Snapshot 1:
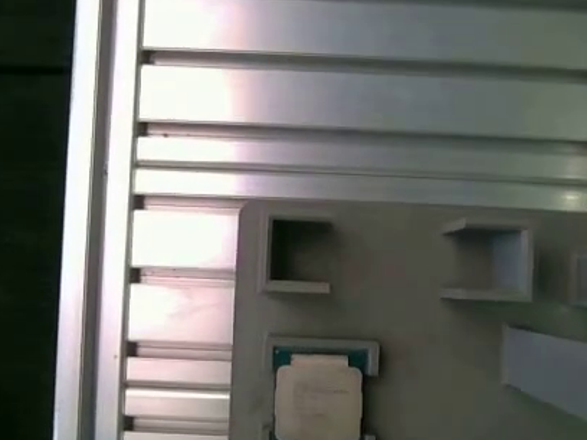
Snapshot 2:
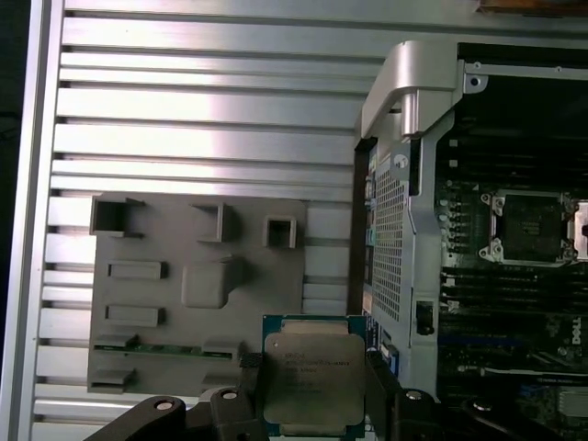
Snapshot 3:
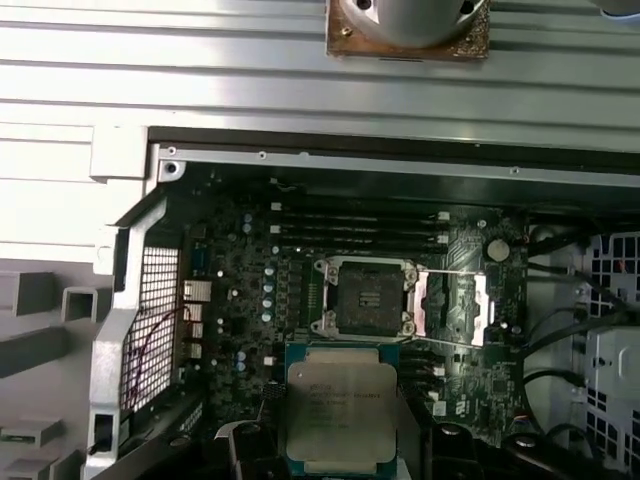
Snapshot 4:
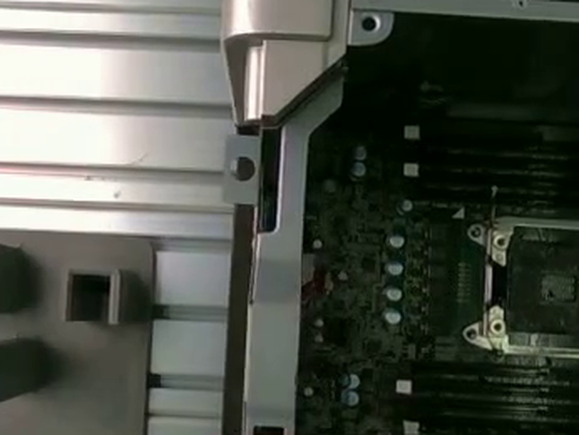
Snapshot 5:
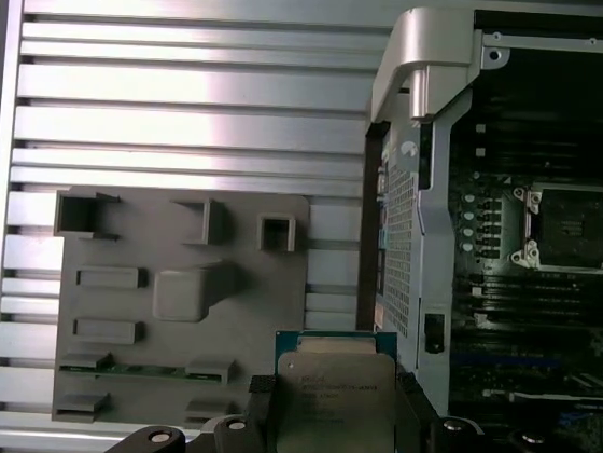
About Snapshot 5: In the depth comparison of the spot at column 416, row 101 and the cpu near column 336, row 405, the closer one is the cpu near column 336, row 405.
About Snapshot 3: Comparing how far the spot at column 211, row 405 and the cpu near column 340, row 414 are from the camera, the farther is the spot at column 211, row 405.
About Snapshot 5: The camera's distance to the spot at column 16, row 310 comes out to 15.5 inches.
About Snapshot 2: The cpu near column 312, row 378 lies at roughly 6.0 inches from the camera.
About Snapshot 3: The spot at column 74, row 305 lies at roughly 13.6 inches from the camera.
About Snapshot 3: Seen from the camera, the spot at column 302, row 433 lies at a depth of 6.0 inches.
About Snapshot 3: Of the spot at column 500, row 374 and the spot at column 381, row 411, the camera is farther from the spot at column 500, row 374.
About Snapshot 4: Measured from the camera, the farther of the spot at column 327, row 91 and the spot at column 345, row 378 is the spot at column 345, row 378.
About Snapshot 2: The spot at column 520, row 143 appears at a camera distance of 14.4 inches.
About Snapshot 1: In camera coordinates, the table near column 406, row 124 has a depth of 12.5 inches.
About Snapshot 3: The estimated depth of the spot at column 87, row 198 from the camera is 15.3 inches.
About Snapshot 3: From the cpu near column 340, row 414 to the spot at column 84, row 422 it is 13.2 inches.
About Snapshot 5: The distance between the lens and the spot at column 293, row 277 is 15.0 inches.
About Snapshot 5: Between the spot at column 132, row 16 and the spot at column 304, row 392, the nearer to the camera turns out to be the spot at column 304, row 392.
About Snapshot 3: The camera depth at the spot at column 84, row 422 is 14.6 inches.
